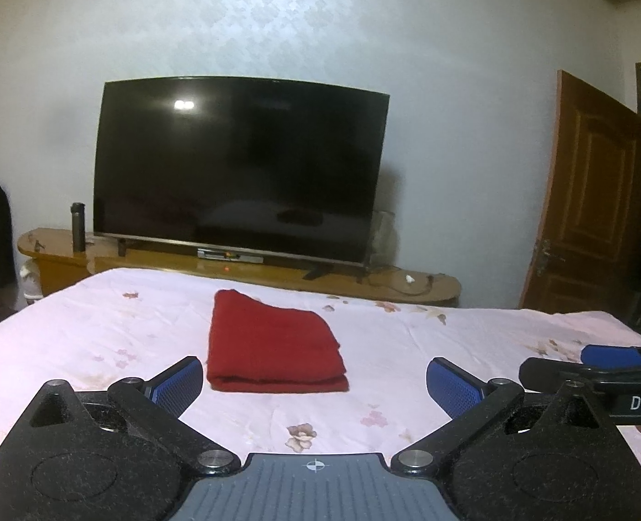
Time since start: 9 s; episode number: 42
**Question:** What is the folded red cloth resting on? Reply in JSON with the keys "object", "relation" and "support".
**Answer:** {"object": "folded red cloth", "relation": "on", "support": "floral bedsheet"}

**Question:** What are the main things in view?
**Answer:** A large television, a wooden stand, a dark bottle, a folded cloth, a bed with a patterned sheet, a door and parts of the gripper are in view.

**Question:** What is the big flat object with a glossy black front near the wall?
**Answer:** It is a television with its screen off.

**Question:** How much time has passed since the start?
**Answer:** 9 s have passed since the start.

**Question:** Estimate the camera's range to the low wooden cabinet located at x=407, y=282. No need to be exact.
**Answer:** Approximately 1.5 m

